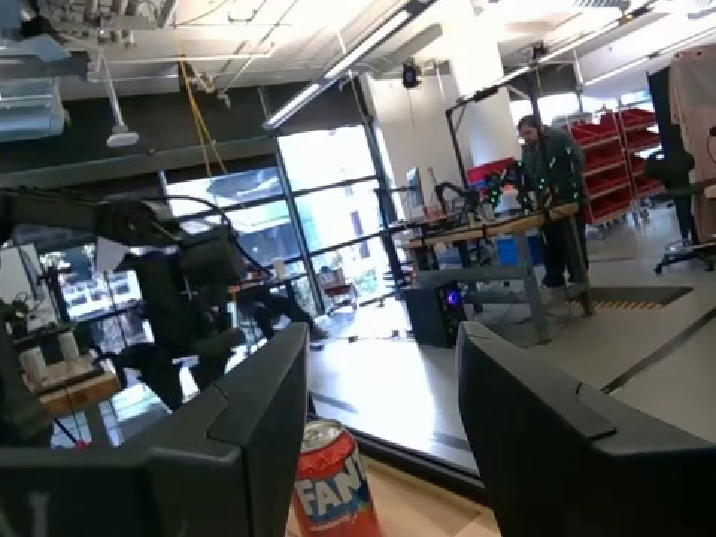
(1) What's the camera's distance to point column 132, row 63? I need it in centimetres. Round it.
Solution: The camera is 393 centimetres from point column 132, row 63.
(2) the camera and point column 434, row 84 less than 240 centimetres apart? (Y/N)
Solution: N
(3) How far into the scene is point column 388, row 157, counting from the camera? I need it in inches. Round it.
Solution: Estimated at 204 inches.
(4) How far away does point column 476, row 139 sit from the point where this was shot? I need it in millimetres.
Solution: 4631 millimetres from the camera.
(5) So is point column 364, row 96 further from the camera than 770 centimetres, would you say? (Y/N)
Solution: N
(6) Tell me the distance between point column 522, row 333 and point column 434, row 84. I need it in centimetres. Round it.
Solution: Close to 308 centimetres.
